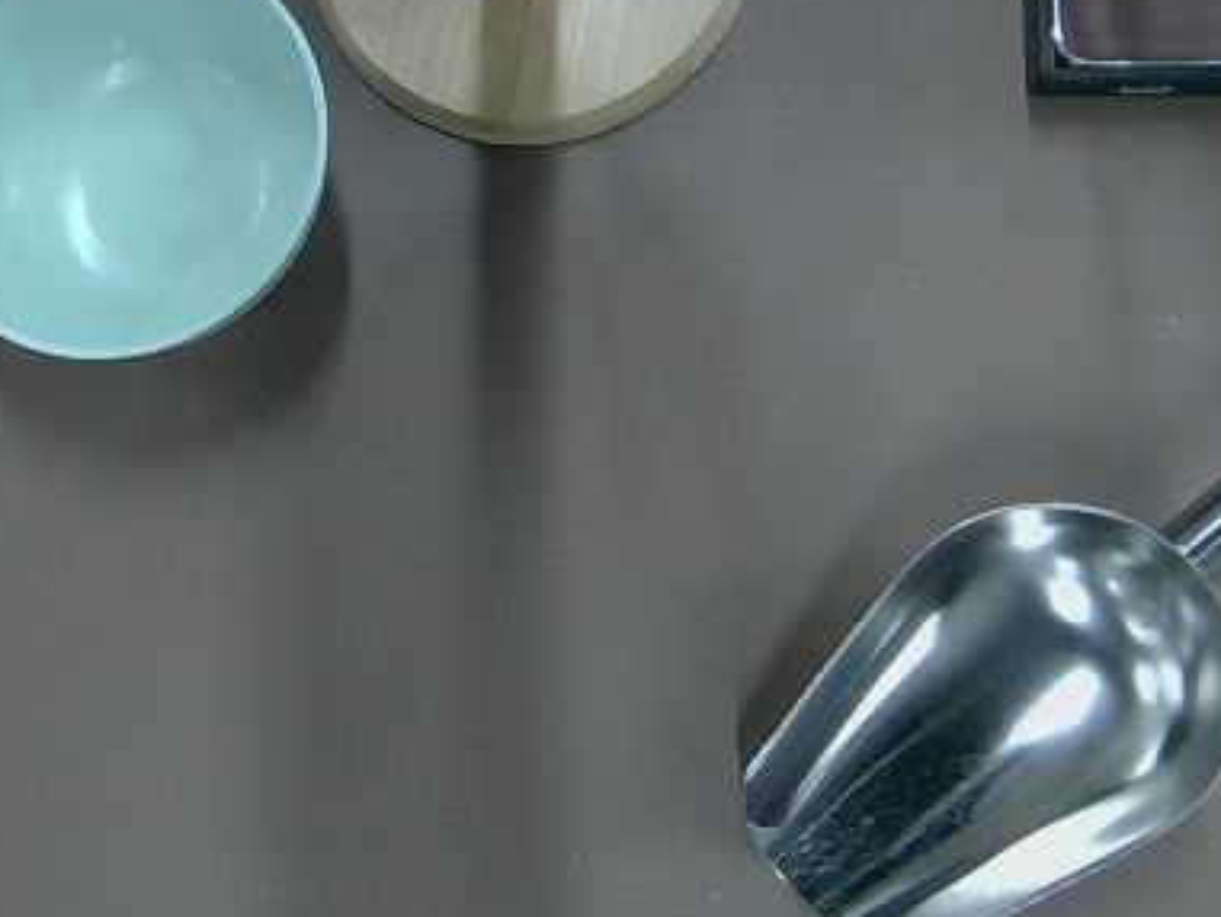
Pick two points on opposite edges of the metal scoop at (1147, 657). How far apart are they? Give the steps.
Actual size ≈ 8.3 cm
Edge pixels: (1065, 505), (1214, 781)
Size in the image = sqrt((1214 - 1065)^2 + (781 - 505)^2) = 314 px
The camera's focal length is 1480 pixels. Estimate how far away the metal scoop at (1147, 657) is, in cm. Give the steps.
Distance = focal length * actual size / size in the image = 1480 * 8.3 / 314 = 39.1 cm
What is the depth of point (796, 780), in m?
0.436
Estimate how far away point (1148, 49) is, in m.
0.466
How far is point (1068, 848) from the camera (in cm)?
41.6
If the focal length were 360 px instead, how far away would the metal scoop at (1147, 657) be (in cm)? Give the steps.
Distance = focal length * actual size / size in the image = 360 * 8.3 / 314 = 9.5 cm
